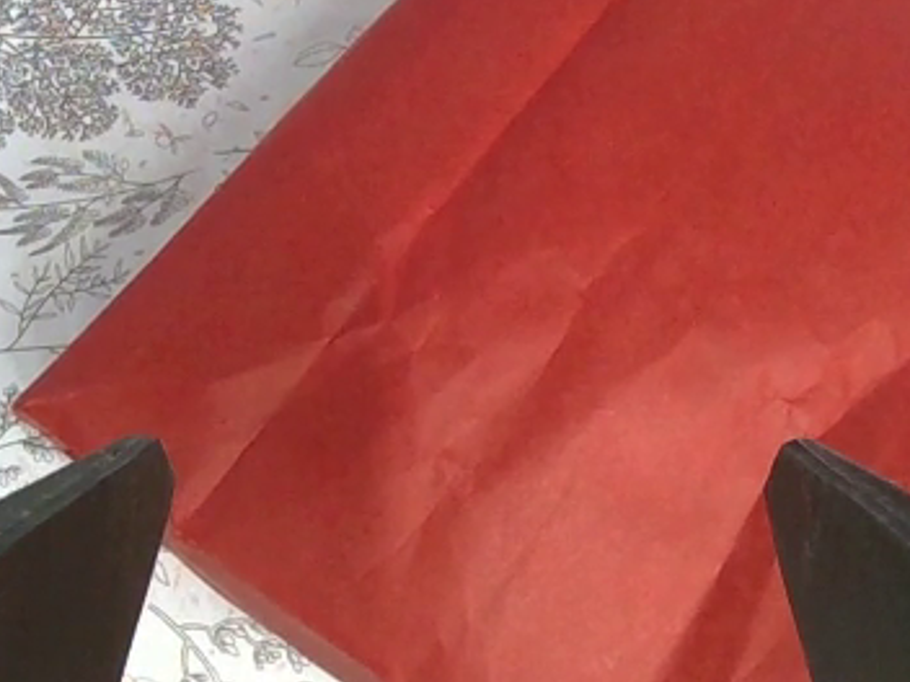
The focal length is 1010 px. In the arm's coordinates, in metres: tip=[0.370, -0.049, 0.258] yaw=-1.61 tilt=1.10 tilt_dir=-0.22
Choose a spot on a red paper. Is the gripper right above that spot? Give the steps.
Red paper: at (699, 174)
Spot straight below the gripper: (320, 485)
Offset right in the picture ≈ 0.106 m
Offset up in the picture ≈ 0.092 m
Picture right, in the arm's axes = (cos(yaw), sin(yaw)) = (cos(-1.61), sin(-1.61)) = (-0.039, -0.999)
Picture up, in the arm's axes = (-sin(yaw), cos(yaw)) = (0.999, -0.039)
Move = offset right · picture right + offset up · picture up = 0.106 · (-0.039, -0.999) + 0.092 · (0.999, -0.039) = (0.088, -0.109) m
Goal = tip + move = (0.370, -0.049) + (0.088, -0.109) = (0.458, -0.158) m
Distance to move = √(0.088² + (-0.109)²) = 0.140 m
Lined up (within 0.02 m)? 0.140 ≥ 0.02, so no
